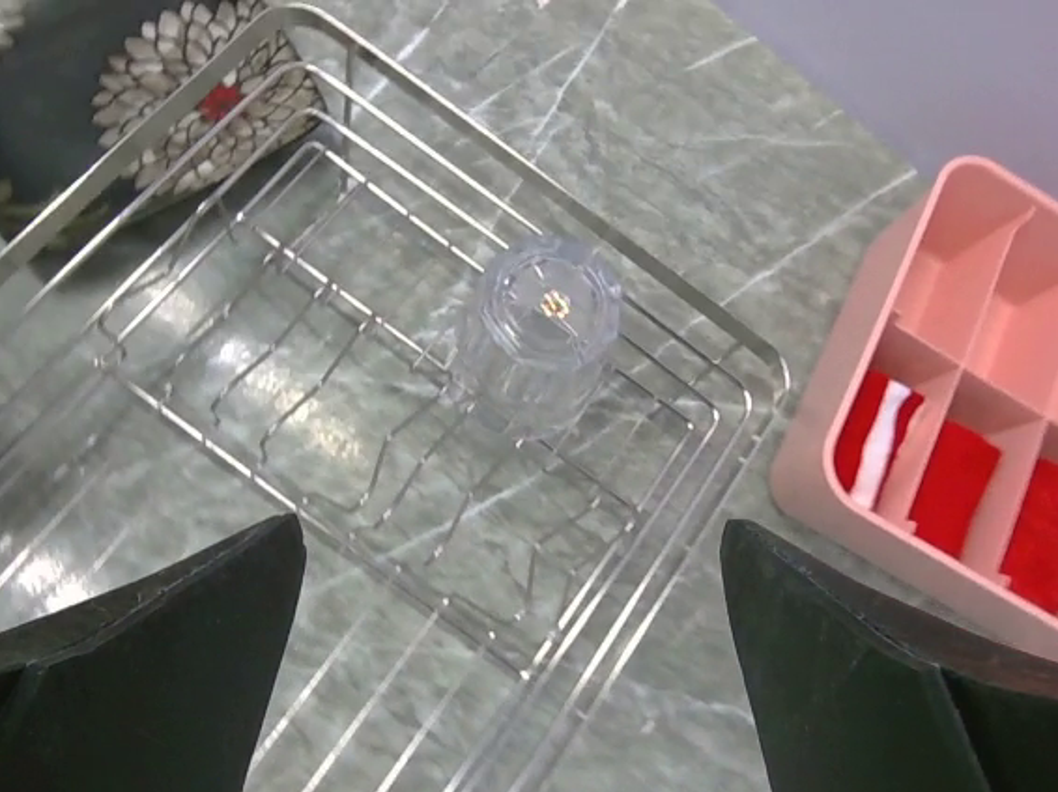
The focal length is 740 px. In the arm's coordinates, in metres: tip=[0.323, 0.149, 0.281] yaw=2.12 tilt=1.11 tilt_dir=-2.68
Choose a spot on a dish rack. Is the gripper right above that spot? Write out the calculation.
Dish rack: at (217, 387)
Where the gripper would land: (452, 584)
Error right in the image ≈ -0.134 m
Error up in the image ≈ 0.108 m
Image right, in the arm's axes = (cos(yaw), sin(yaw)) = (cos(2.12), sin(2.12)) = (-0.522, 0.853)
Image up, in the arm's axes = (-sin(yaw), cos(yaw)) = (-0.853, -0.522)
Move = error right * image right + error up * image up = -0.134 * (-0.522, 0.853) + 0.108 * (-0.853, -0.522) = (-0.022, -0.171) m
Target = tip + move = (0.323, 0.149) + (-0.022, -0.171) = (0.301, -0.022) m
Distance to move = sqrt((-0.022)^2 + (-0.171)^2) = 0.172 m
Lined up (within 0.02 m)? 0.172 >= 0.02, so no
